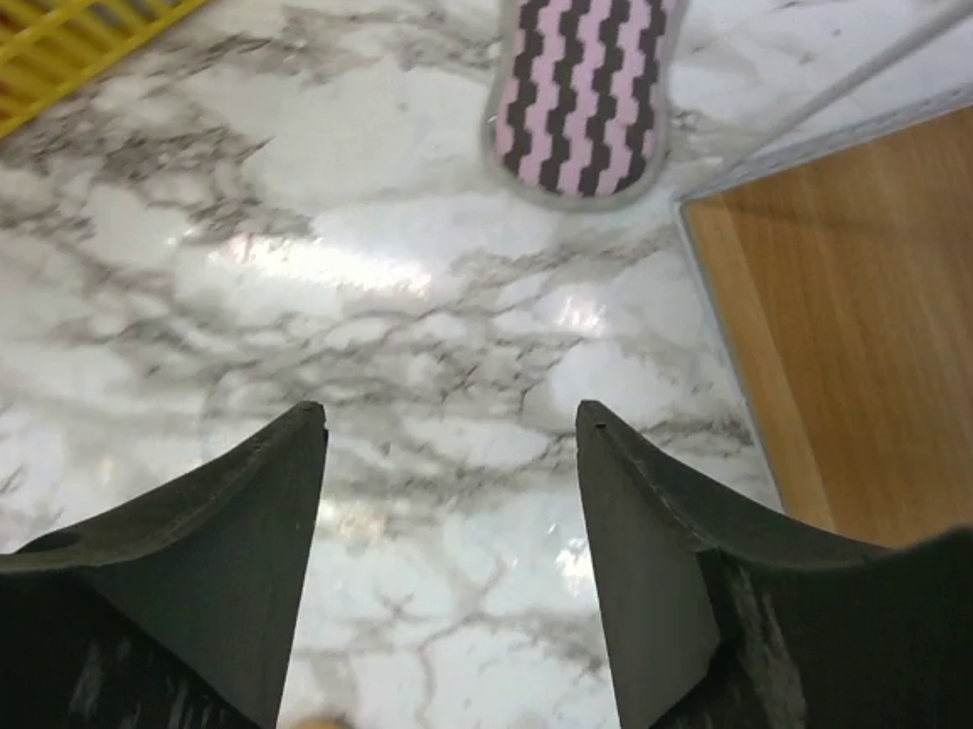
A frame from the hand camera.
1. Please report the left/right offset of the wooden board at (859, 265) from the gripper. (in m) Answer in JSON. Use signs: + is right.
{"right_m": 0.199}
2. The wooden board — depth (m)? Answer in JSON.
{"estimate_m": 0.328}
